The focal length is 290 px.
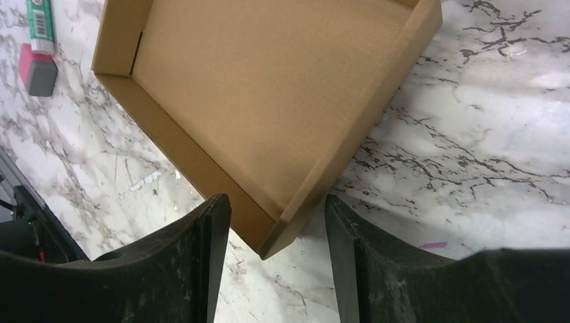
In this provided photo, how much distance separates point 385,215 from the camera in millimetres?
142

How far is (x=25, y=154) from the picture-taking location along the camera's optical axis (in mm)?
426

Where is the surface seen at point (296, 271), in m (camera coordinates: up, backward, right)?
(-0.065, -0.176, 0.006)

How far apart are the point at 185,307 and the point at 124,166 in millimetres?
232

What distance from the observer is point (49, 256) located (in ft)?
1.28

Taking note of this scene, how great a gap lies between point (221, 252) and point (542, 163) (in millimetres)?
130

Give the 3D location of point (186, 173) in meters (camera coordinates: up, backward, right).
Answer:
(-0.006, -0.177, -0.061)

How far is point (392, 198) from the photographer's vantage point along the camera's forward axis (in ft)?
0.46

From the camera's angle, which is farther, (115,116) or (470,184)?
(115,116)

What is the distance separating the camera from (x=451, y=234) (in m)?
0.13

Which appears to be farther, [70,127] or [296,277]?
[70,127]

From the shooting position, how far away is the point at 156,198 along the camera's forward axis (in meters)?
0.25

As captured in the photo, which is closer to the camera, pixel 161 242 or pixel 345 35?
pixel 161 242

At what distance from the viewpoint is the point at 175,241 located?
0.08 metres

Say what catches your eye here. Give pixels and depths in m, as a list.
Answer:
- box (255, 88): 0.173 m

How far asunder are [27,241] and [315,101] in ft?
1.48

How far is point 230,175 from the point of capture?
0.19 meters

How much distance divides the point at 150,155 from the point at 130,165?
0.04 metres
